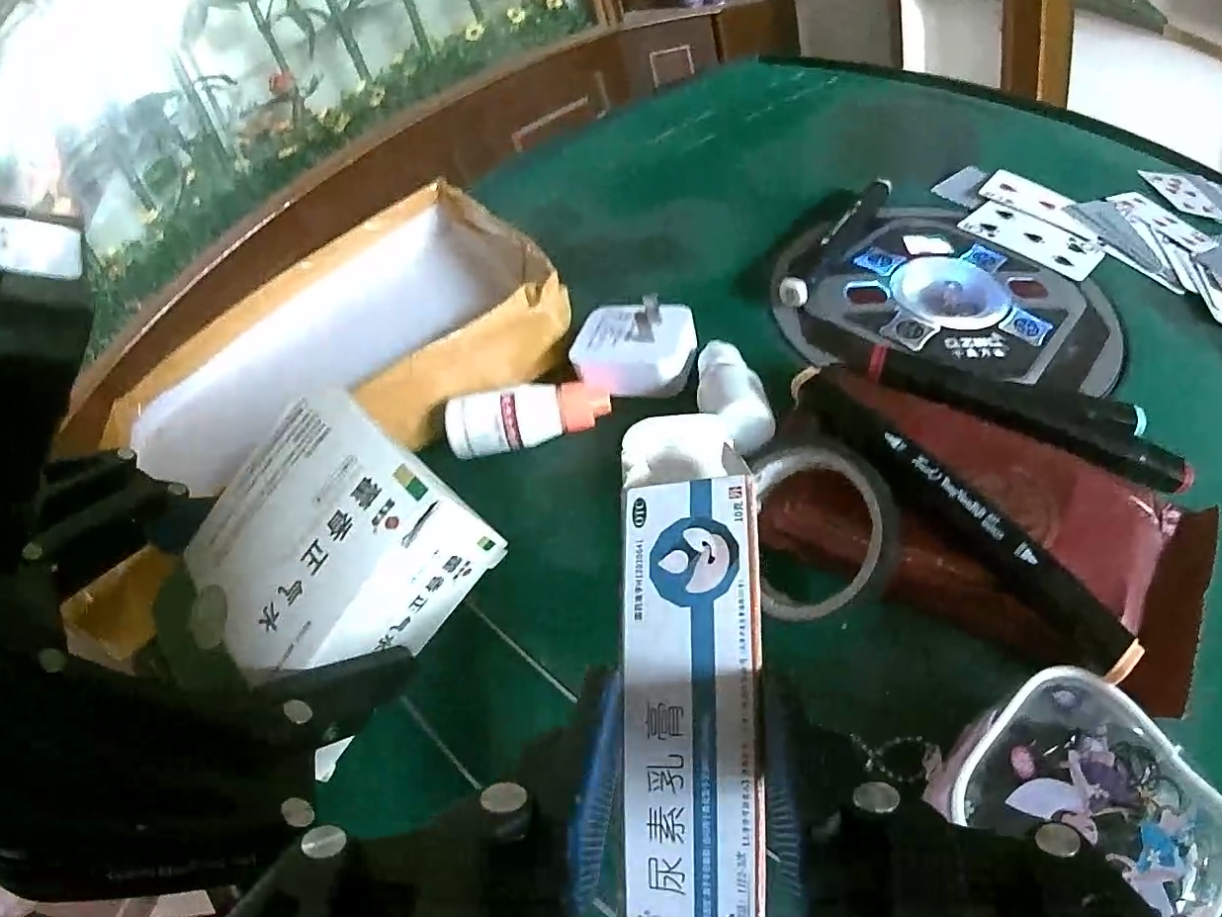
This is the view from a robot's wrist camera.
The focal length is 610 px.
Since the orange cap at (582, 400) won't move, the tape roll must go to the left in the image to meet it.
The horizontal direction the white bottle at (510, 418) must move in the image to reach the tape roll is right.
